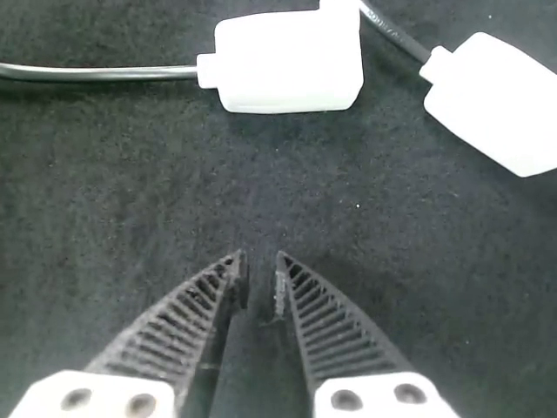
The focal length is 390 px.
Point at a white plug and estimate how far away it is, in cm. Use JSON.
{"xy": [282, 62], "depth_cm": 13.1}
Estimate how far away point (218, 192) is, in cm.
14.2
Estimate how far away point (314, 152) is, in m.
0.144
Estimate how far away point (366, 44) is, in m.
0.149
